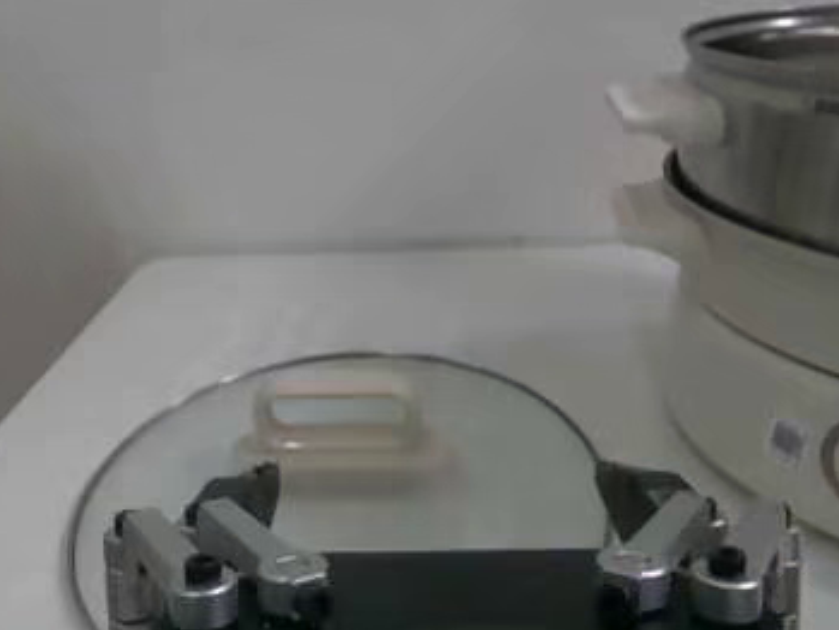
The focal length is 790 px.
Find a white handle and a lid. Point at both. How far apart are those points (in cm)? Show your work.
White handle: pixel (667, 109), depth ~ 37.3 cm
Lid: pixel (431, 460), depth ~ 41.0 cm
Offset in the image plane ~ 20.6 cm
Depth offset = 41.0 - 37.3 = 3.7 cm
Total distance = sqrt(offset in the image plane**2 + depth offset**2) = sqrt(20.6**2 + 3.7**2) = 20.9 cm
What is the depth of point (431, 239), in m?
0.758
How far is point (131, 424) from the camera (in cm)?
50.6
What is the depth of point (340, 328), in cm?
61.1
